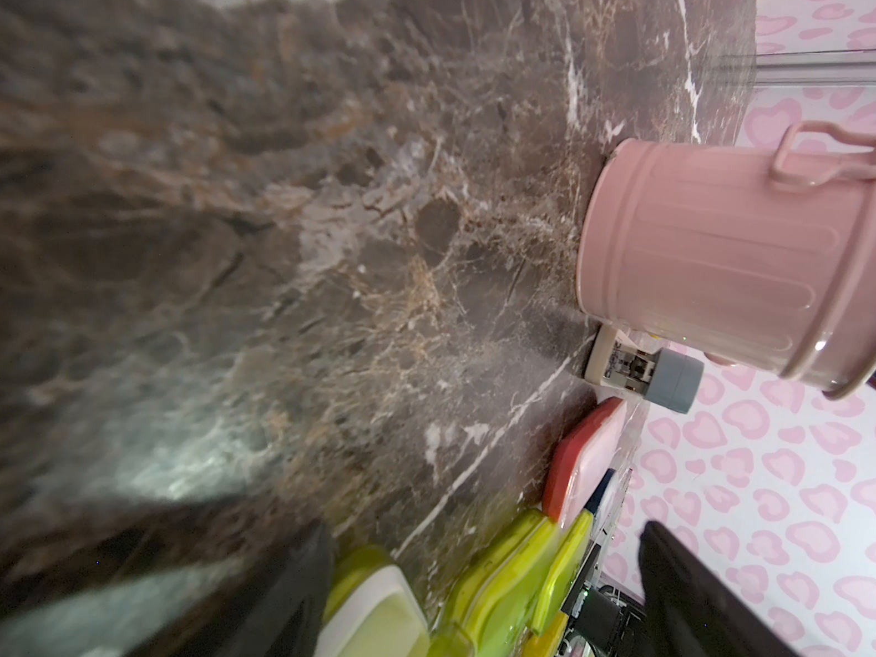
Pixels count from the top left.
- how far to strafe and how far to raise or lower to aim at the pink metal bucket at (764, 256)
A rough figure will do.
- Right 106 mm, up 47 mm.
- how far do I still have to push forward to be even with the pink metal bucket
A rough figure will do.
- 74 mm.
